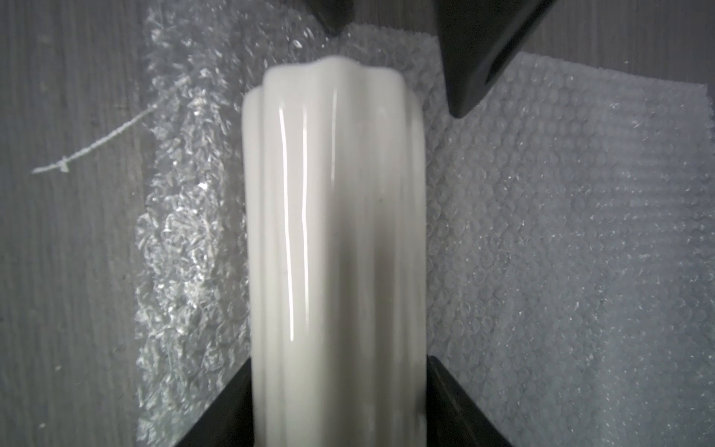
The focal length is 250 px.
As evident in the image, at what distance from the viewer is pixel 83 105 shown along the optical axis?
100mm

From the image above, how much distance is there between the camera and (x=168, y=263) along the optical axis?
108 mm

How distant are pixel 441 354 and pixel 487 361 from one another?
0.03m

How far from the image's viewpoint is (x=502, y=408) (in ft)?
0.51

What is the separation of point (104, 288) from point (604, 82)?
311 millimetres

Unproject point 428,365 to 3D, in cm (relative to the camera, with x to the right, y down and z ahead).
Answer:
(2.8, 4.5, 8.6)

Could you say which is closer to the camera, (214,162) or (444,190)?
(214,162)

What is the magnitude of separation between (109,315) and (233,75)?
109 mm

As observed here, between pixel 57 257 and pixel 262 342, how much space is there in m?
0.10

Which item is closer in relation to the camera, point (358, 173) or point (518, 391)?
point (358, 173)

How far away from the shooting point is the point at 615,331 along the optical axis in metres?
0.18

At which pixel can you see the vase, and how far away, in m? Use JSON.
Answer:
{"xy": [336, 194], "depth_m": 0.065}

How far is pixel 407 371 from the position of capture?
0.07 metres

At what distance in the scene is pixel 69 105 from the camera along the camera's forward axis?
0.10 metres

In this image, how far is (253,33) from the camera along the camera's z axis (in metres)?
0.12

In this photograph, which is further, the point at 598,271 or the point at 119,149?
the point at 598,271

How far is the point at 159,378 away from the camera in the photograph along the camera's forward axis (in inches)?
4.26

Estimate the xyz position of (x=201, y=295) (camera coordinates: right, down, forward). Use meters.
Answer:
(-0.065, 0.029, 0.112)
